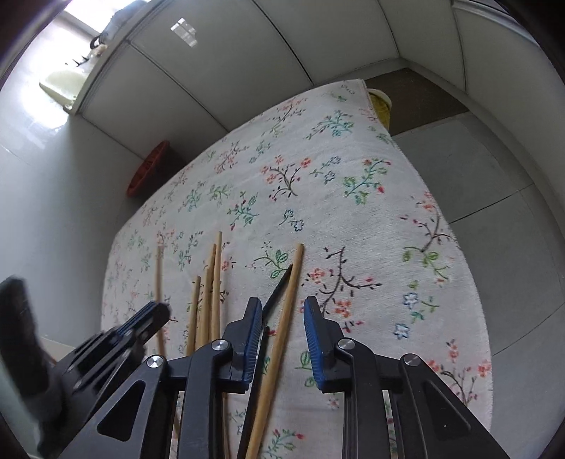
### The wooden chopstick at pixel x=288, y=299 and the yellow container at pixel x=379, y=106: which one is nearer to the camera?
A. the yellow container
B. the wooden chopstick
B

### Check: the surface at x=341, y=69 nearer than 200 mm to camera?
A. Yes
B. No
B

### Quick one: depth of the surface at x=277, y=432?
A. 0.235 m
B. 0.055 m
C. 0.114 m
C

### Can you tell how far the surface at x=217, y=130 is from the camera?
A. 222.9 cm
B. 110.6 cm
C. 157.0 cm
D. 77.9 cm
D

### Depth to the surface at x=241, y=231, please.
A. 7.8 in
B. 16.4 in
A

